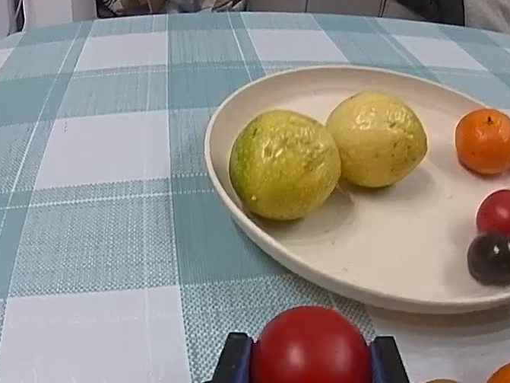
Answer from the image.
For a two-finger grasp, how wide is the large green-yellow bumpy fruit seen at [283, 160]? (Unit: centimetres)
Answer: 4.6 cm
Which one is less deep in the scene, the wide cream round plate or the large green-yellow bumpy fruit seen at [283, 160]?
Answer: the large green-yellow bumpy fruit
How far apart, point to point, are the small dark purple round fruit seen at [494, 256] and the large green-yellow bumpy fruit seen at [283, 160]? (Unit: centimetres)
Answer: 9.8 cm
